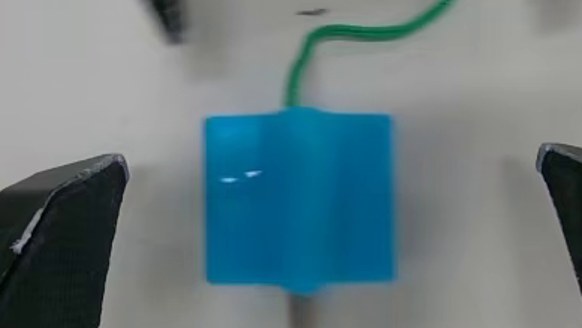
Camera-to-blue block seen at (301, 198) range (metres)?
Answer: 0.097
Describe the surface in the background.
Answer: It is a plain, pale whitish-grey surface with a few dark marks or objects on it.
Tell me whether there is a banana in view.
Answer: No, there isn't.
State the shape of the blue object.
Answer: It is roughly square, with a raised rounded ridge running down its middle.
